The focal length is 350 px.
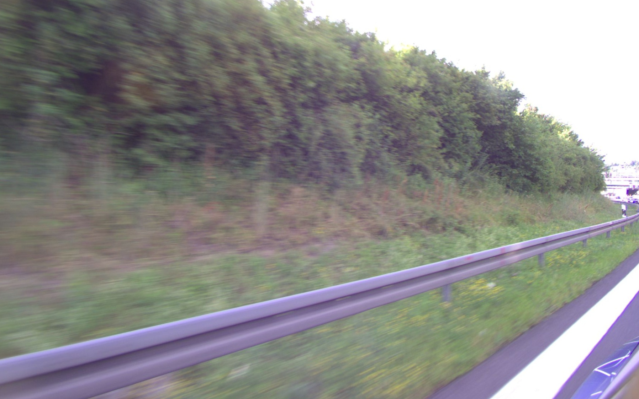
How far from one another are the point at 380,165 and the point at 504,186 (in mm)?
8875

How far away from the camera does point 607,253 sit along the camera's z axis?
9034 millimetres

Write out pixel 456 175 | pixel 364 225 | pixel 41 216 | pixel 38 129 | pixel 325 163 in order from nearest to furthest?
pixel 41 216
pixel 38 129
pixel 364 225
pixel 325 163
pixel 456 175

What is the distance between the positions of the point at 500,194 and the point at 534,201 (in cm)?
299

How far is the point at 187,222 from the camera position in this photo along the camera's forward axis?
5857mm

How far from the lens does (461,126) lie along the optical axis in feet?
47.9

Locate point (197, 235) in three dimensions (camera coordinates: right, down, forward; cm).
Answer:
(-200, 57, 584)

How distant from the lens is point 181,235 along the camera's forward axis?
5.74 m

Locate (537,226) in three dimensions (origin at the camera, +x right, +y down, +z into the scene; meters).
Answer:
(9.01, 1.06, 14.53)

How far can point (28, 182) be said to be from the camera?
205 inches

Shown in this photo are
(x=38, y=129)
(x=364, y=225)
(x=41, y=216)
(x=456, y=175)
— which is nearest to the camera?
(x=41, y=216)

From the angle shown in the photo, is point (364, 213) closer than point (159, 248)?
No

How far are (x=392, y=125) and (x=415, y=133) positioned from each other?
954 millimetres

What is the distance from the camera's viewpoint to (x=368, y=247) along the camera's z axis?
738cm

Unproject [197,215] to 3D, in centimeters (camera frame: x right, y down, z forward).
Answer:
(-212, 27, 614)

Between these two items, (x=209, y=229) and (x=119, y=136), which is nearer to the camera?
(x=209, y=229)

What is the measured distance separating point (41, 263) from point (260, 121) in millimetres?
4752

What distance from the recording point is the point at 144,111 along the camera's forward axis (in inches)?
248

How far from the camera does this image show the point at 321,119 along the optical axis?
930 cm

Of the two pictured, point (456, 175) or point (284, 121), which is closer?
point (284, 121)

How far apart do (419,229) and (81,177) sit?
760 cm

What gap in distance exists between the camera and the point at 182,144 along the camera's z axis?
701cm

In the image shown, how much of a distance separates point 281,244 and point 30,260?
3542 mm
